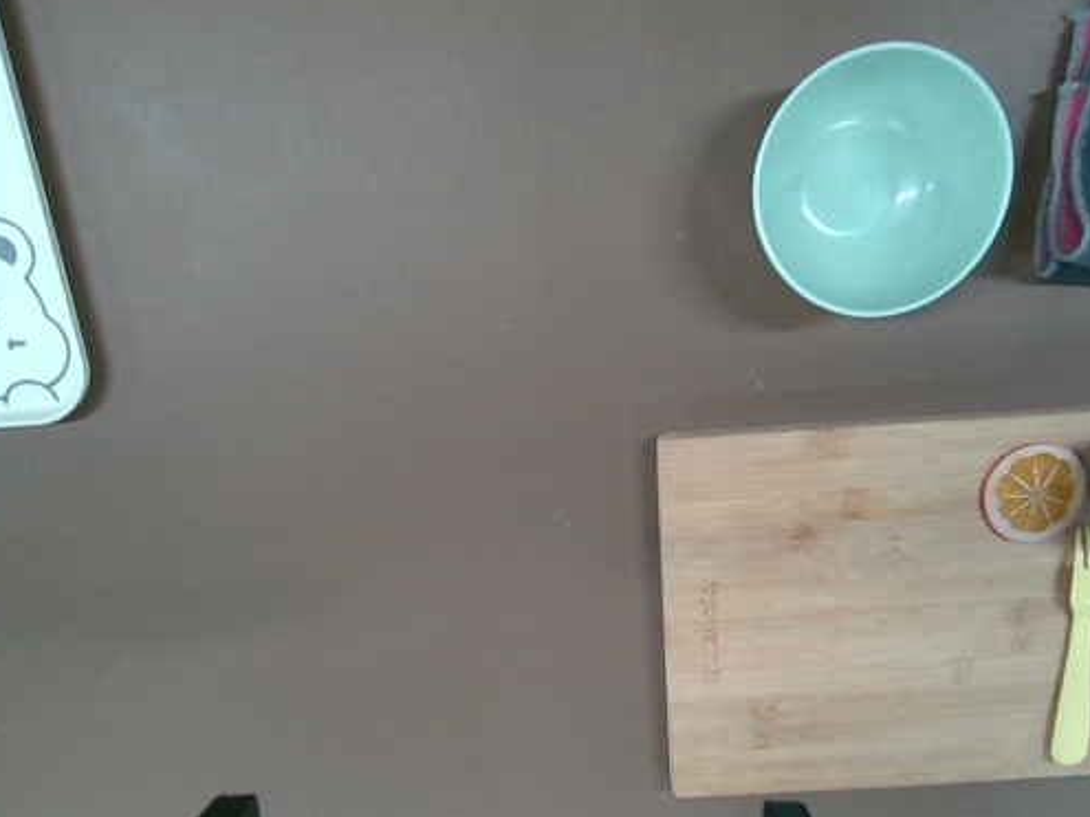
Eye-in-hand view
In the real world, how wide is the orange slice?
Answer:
6 cm
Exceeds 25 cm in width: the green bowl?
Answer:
no
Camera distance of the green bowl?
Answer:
About 43 cm.
